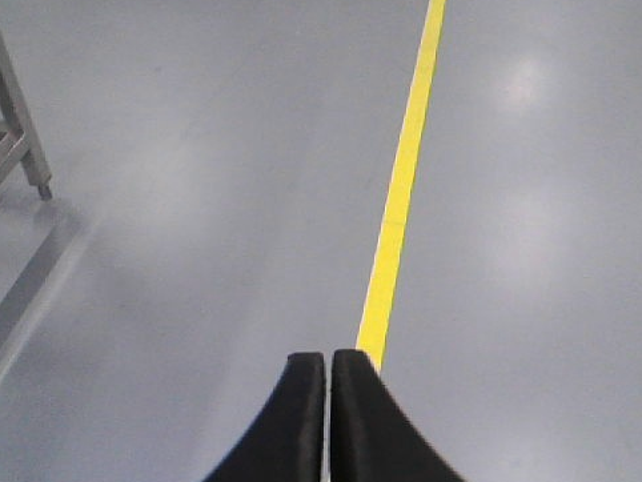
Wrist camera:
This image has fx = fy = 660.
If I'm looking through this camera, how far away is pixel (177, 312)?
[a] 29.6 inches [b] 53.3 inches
[b] 53.3 inches

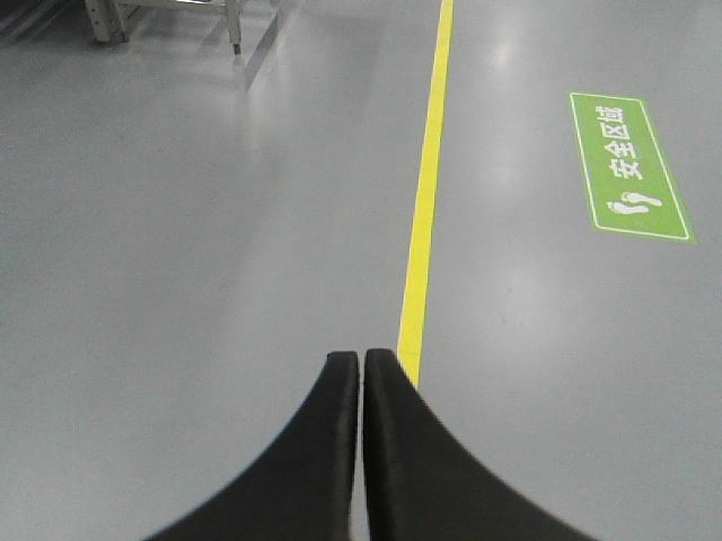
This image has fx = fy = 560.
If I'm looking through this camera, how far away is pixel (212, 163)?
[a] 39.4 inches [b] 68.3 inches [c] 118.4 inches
[b] 68.3 inches

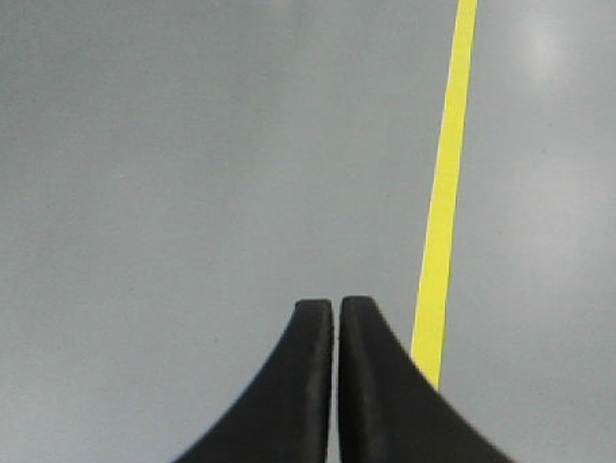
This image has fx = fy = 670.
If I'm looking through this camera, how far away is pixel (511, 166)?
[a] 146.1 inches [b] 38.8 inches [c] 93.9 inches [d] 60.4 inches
[d] 60.4 inches

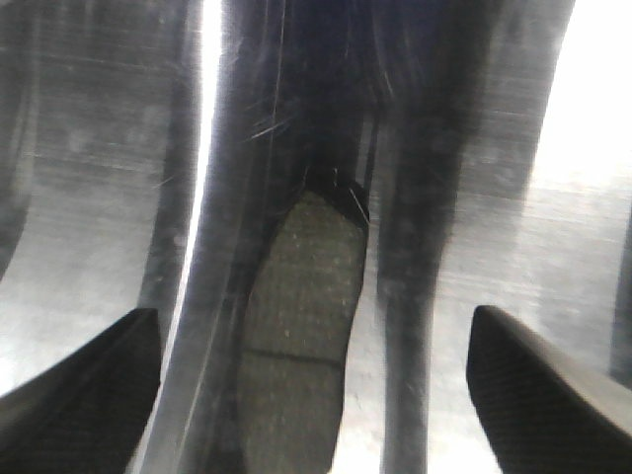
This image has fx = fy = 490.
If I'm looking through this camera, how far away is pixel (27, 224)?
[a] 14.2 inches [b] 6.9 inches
[b] 6.9 inches

